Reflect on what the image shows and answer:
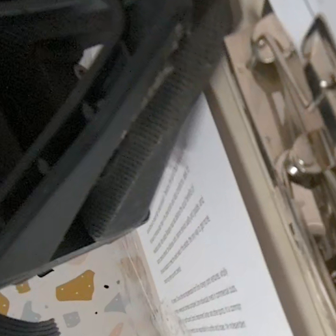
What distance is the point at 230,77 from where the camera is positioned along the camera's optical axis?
12.0 cm

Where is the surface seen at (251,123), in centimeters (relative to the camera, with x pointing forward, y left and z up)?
(10.9, -2.1, 1.0)

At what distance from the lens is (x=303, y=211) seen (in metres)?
0.10

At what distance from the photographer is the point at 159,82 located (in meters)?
0.10

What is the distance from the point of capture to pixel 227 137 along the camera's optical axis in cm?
13.1

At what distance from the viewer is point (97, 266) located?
0.70 m

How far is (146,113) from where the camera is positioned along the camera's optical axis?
0.367ft

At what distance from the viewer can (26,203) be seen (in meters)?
0.11

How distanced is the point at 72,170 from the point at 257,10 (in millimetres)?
51

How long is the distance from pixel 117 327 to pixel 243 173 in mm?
630

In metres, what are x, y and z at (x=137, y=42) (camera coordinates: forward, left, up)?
(0.098, 0.005, 0.023)

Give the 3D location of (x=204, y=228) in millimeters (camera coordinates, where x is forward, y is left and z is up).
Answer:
(174, -15, -22)

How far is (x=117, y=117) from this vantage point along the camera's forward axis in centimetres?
10.1

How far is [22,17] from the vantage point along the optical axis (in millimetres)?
110
